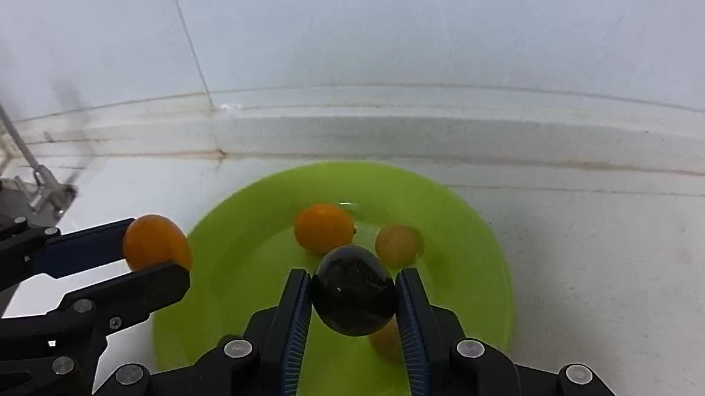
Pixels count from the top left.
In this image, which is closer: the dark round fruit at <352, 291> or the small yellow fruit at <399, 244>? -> The dark round fruit is in front.
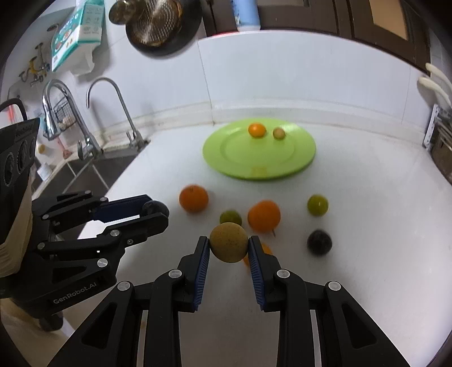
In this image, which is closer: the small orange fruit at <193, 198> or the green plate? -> The small orange fruit is in front.
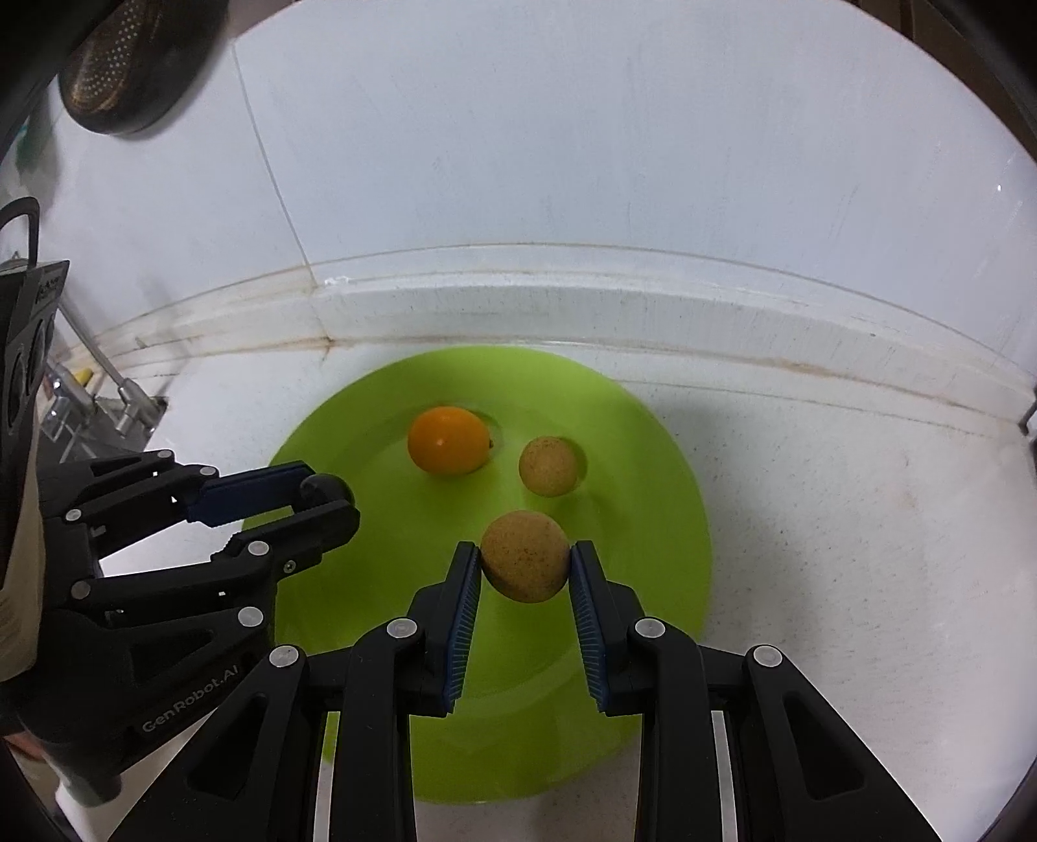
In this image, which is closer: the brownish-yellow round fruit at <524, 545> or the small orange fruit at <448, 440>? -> The brownish-yellow round fruit is in front.
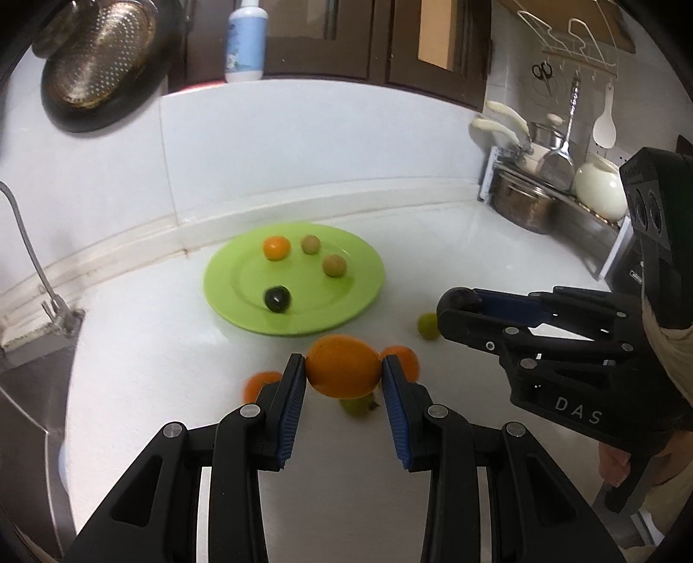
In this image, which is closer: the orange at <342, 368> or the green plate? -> The orange is in front.
